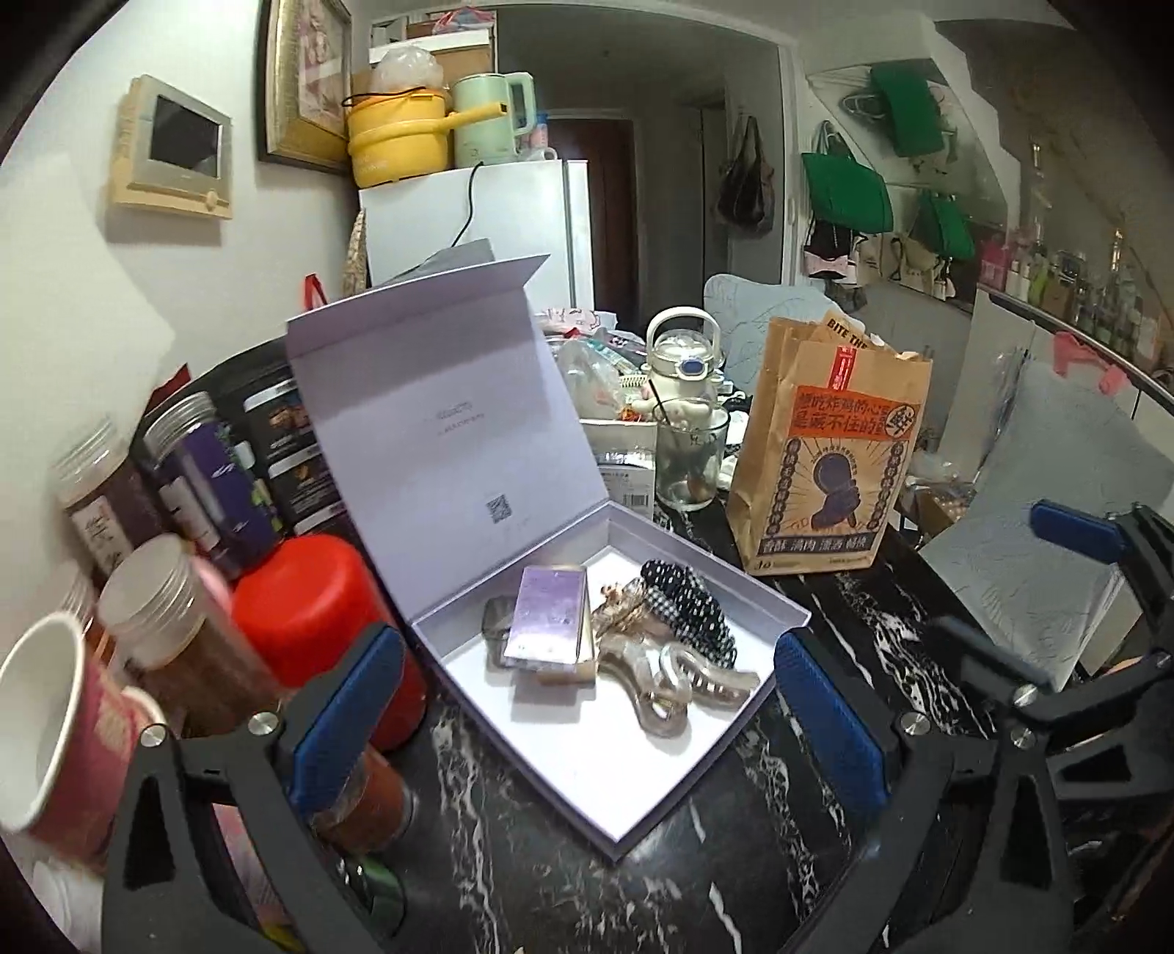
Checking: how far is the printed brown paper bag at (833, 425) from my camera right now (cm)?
The printed brown paper bag at (833, 425) is at a depth of 33cm.
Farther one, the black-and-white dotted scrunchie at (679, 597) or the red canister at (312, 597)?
Between the black-and-white dotted scrunchie at (679, 597) and the red canister at (312, 597), the greater distance from the camera belongs to the black-and-white dotted scrunchie.
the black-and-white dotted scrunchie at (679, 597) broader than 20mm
Yes
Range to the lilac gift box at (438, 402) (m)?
The camera sees the lilac gift box at (438, 402) at a depth of 0.34m.
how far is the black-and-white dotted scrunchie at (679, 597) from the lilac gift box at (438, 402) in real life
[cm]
distance from the lilac gift box at (438, 402) to the black-and-white dotted scrunchie at (679, 597) is roughly 25cm
